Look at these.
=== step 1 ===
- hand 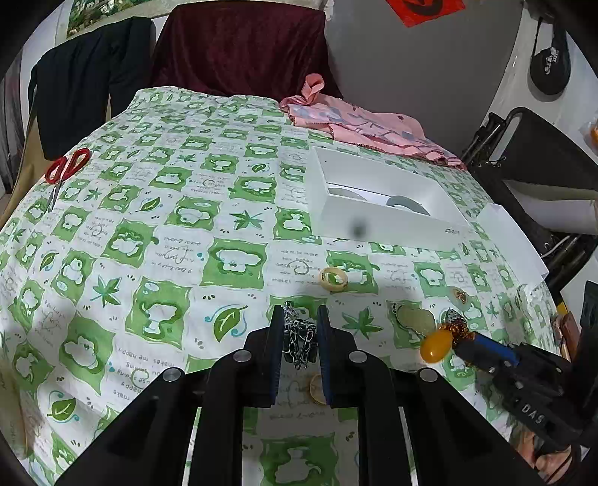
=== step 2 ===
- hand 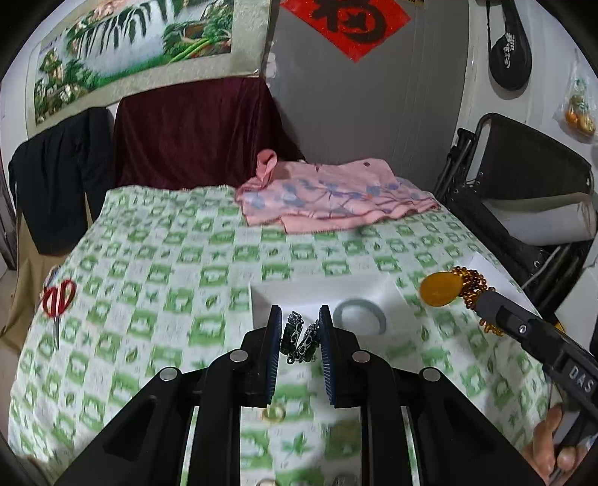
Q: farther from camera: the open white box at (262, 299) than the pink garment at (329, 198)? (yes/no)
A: no
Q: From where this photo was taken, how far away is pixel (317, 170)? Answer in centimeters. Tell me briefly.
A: Roughly 71.3 cm from the viewpoint.
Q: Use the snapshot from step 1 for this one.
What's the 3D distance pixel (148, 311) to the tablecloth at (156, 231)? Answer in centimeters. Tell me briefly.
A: ~7.2 cm
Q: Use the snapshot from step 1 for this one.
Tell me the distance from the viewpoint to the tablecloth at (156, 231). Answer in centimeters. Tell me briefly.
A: Estimated at 16.6 cm.
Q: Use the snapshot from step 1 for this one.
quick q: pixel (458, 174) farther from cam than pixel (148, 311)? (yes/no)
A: yes
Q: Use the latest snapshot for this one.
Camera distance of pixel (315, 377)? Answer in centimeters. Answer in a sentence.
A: It's 21.7 cm away.
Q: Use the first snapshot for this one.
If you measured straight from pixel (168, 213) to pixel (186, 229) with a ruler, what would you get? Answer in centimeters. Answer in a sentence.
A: I get 2.9 cm.
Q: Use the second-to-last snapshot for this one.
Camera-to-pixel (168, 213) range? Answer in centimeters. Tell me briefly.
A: About 18.2 cm.
